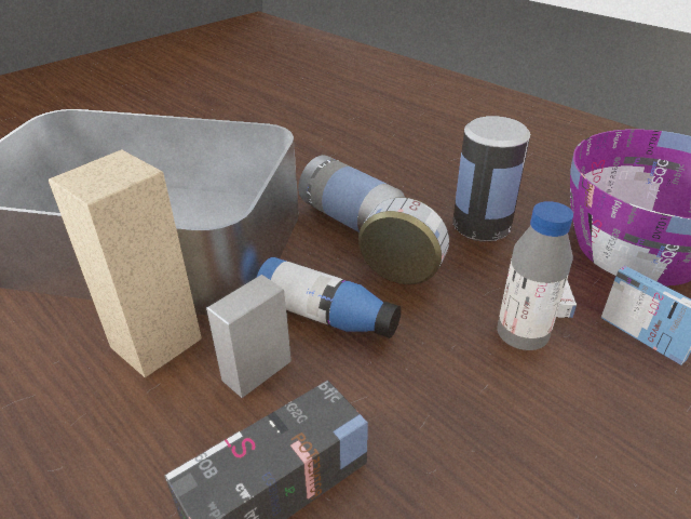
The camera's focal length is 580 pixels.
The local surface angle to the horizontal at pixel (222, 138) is 90°.
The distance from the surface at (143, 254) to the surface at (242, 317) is 0.089 m.
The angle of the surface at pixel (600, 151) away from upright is 9°.
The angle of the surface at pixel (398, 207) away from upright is 82°.
